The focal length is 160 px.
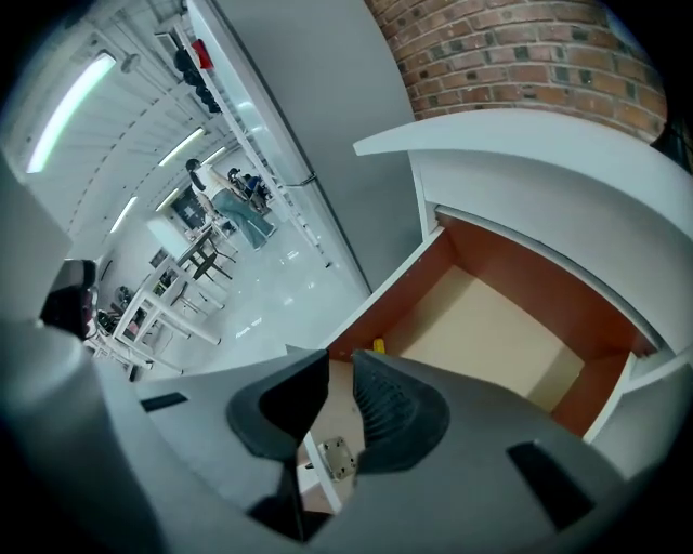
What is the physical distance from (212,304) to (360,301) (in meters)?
1.921

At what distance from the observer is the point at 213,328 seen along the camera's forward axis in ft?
4.558

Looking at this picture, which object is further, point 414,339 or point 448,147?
point 414,339

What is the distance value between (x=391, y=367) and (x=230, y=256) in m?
3.392

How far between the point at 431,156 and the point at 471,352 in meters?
0.265

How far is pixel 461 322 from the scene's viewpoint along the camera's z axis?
22.3 cm

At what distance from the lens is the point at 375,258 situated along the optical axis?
75.0 centimetres

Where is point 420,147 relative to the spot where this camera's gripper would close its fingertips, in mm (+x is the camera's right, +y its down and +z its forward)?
(56, -133, -22)

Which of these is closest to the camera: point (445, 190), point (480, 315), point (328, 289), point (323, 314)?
point (445, 190)

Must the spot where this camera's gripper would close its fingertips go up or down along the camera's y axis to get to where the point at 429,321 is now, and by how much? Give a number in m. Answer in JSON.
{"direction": "down", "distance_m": 0.032}

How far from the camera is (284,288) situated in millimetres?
1374

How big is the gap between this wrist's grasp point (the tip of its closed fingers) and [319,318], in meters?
0.950

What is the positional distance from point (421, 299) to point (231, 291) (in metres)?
2.134

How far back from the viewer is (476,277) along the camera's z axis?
235 mm

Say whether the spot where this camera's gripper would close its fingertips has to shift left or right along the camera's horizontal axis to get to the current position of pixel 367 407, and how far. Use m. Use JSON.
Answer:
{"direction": "right", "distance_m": 0.022}

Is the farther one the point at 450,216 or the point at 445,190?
the point at 450,216

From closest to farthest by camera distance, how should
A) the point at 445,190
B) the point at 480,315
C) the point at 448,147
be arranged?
1. the point at 448,147
2. the point at 445,190
3. the point at 480,315

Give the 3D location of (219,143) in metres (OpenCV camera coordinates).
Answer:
(-3.684, -3.789, 3.344)

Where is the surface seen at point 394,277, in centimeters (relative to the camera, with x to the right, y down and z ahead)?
(7.1, 0.8, 22.8)

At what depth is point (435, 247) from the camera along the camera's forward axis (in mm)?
225

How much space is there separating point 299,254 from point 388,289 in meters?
1.533

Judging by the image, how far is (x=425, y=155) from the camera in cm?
14.3

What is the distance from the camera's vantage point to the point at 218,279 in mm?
2204

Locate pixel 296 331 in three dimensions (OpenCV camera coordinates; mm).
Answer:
(-318, 391, 1016)

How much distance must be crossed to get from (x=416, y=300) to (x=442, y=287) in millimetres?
54

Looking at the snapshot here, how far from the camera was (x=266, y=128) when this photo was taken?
0.346 meters

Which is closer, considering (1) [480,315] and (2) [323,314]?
(1) [480,315]
